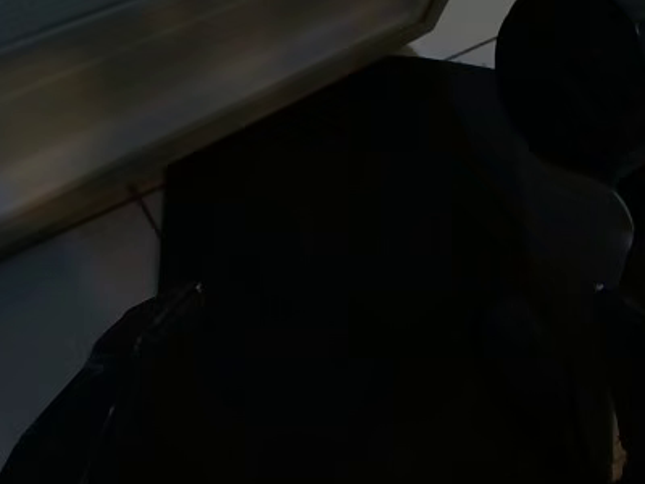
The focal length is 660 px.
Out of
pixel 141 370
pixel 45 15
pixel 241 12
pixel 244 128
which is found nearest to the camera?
pixel 141 370

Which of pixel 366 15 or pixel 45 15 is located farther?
pixel 366 15

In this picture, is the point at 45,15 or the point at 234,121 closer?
the point at 45,15

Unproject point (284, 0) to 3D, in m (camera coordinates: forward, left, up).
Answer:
(0.448, 0.025, 0.166)

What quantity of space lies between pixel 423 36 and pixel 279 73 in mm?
207

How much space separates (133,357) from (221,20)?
0.374 metres

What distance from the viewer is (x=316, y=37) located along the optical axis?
50.8 cm

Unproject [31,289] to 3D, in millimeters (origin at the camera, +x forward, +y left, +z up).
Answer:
(492, 212, -34)

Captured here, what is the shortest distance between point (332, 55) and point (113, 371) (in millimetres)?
478

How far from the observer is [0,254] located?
1.605 feet

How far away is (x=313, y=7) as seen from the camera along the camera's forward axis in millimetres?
477

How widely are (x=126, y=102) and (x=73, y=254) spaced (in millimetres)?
132

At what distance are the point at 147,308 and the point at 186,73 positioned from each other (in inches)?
14.99

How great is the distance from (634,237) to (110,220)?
380mm

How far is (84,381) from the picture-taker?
8.8 cm

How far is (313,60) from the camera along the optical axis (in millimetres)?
523

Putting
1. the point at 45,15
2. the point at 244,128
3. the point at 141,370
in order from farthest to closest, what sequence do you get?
the point at 244,128
the point at 45,15
the point at 141,370

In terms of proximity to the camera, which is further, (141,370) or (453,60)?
(453,60)

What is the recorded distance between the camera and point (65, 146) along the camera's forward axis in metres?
0.452

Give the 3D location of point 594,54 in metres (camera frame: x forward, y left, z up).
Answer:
(0.276, -0.118, 0.081)

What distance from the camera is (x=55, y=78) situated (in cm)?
38.8

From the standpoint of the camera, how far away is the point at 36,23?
263mm

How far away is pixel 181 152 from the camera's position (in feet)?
1.649
